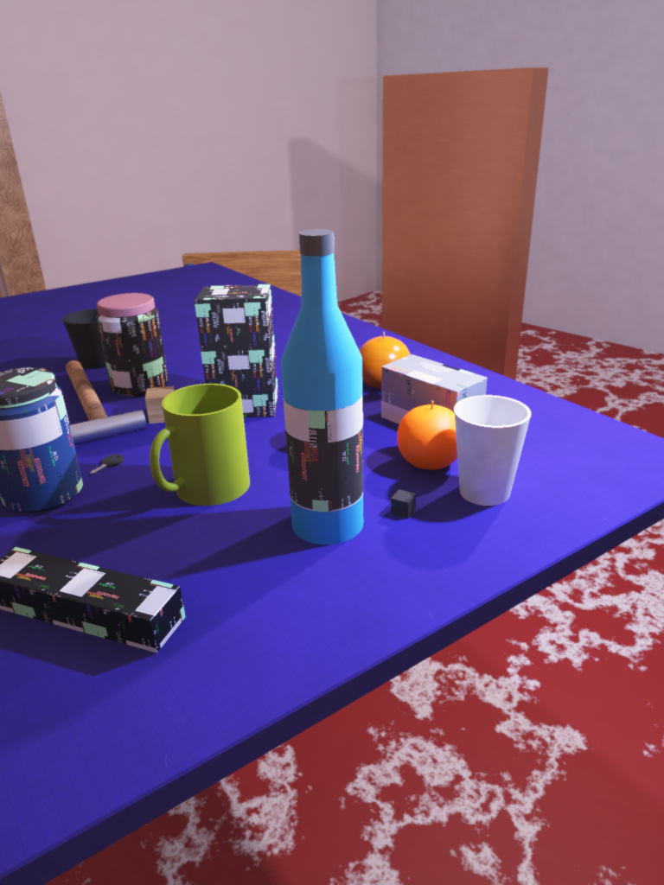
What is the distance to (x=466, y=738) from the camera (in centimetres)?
151.5

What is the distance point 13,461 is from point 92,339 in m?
0.444

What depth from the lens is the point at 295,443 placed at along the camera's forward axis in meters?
0.640

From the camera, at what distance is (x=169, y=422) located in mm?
718

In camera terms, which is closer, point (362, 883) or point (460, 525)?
point (460, 525)

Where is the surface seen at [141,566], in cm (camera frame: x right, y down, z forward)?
(-18.7, 12.2, 65.8)

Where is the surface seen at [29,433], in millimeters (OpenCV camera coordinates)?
(-317, -10, 702)

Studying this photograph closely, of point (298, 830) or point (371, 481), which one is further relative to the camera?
point (298, 830)

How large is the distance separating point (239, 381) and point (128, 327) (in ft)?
0.631

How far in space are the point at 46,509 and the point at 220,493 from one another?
7.65 inches

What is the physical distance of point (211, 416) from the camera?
27.67 inches

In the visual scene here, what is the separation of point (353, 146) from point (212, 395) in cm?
397.9

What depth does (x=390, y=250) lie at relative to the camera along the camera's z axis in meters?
2.631

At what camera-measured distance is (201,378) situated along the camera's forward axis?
1086 mm

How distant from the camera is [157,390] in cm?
95.2

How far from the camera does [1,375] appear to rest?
2.400 feet

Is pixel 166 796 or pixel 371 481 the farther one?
pixel 371 481

